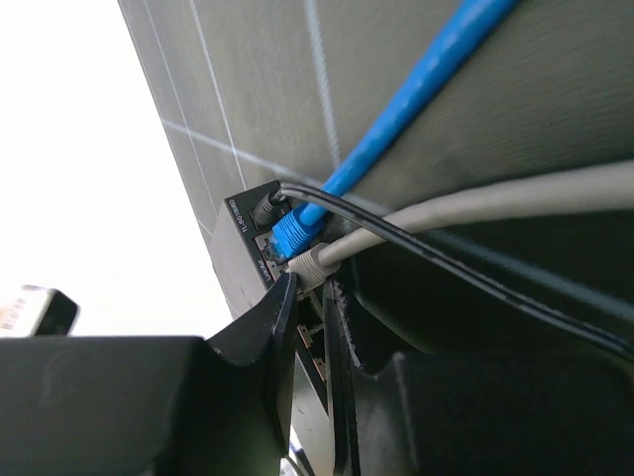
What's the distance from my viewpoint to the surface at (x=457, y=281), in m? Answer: That's 0.092 metres.
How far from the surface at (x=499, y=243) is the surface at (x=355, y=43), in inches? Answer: About 2.2 inches, straight-line.
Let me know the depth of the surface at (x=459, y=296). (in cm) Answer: It's about 9.4 centimetres away.
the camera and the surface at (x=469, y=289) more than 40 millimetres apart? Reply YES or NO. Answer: YES
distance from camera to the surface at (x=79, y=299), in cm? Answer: It's about 45.2 centimetres away.
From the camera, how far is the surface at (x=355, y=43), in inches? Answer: Close to 3.5 inches.
